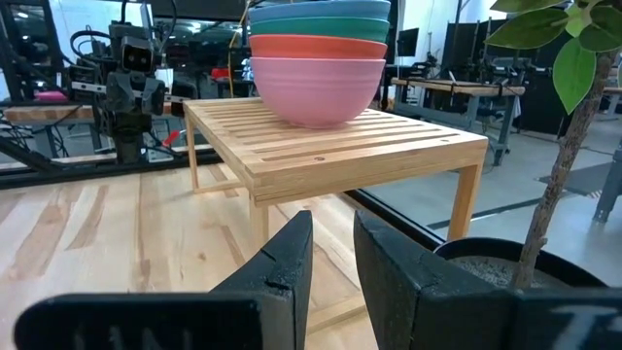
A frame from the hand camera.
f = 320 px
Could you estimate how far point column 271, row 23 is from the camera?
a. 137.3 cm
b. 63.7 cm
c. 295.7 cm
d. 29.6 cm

d

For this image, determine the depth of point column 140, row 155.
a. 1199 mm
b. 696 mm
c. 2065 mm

b

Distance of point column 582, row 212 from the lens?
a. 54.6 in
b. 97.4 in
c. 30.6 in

b

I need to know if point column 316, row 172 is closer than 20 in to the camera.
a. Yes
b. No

a

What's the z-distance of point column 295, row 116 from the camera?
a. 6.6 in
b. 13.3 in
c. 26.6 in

b

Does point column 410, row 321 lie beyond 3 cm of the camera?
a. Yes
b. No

a

